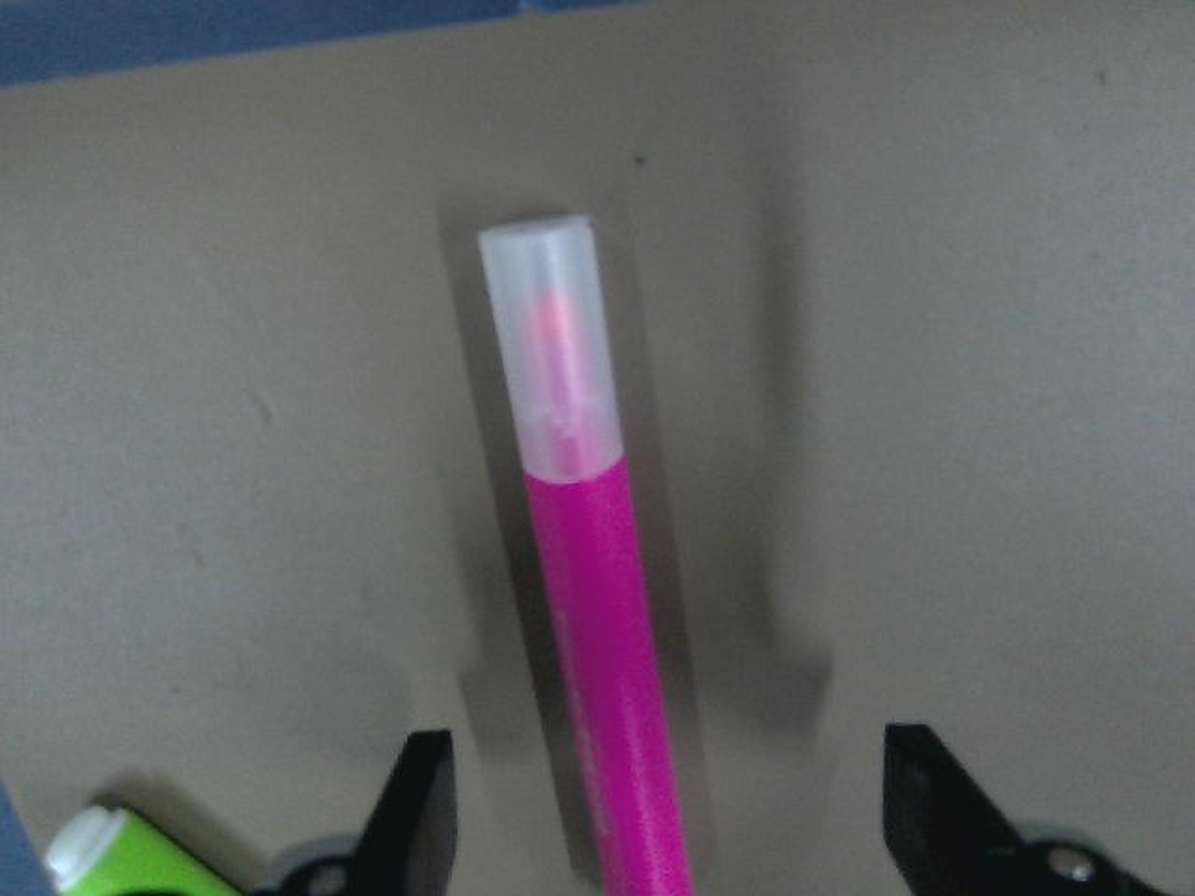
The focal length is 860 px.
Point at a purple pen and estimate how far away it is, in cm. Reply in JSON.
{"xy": [542, 262], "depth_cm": 11.7}
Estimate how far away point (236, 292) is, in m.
0.124
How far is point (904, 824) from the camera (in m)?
0.140
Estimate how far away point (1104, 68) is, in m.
0.119
